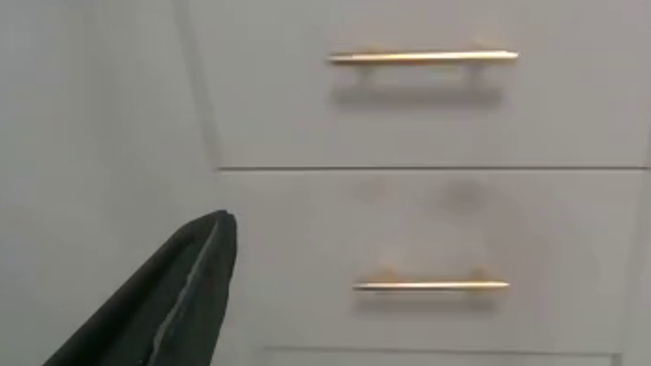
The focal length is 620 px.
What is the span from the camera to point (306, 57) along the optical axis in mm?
535

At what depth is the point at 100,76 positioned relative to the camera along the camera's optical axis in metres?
0.58

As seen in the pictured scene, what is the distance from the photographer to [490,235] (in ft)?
1.87

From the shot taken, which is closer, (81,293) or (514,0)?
(514,0)

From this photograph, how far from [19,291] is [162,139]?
281mm

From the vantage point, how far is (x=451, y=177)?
21.71 inches

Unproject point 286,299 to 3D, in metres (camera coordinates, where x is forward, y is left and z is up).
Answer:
(0.655, 0.039, -0.124)

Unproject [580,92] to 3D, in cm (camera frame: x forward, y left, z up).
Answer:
(49.5, -21.3, 7.6)

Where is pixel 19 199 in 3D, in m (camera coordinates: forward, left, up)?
(0.671, 0.300, -0.020)

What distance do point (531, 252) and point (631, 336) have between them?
15.1 centimetres

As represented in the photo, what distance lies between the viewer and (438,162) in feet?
1.80

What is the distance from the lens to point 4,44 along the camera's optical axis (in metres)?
0.59

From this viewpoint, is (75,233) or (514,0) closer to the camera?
(514,0)

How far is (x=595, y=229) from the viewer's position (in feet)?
1.78

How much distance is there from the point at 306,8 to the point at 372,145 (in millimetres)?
126

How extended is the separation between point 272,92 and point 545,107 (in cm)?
23.4

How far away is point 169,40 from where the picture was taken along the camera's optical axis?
0.56 metres

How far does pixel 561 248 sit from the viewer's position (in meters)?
0.56

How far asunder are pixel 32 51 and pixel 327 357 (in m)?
0.41

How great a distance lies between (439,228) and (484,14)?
19.9 cm
